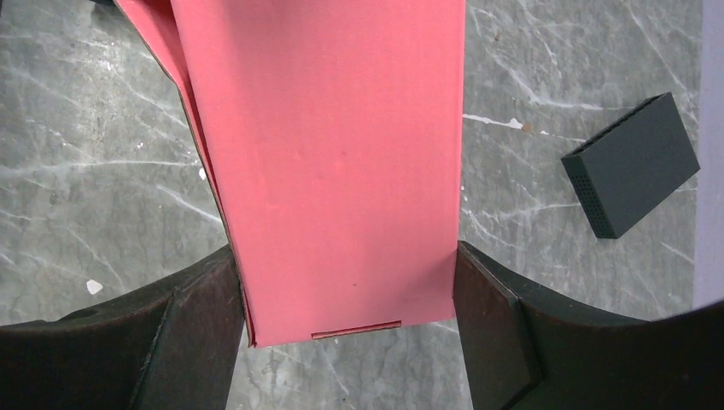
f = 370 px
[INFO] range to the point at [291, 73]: 10.2 centimetres
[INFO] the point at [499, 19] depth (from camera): 37.4 centimetres
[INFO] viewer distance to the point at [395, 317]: 14.3 centimetres
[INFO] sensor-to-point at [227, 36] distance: 9.6 centimetres
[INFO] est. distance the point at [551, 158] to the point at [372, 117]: 34.2 centimetres
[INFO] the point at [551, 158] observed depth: 39.1 centimetres
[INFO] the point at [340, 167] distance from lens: 11.5 centimetres
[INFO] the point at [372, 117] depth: 11.0 centimetres
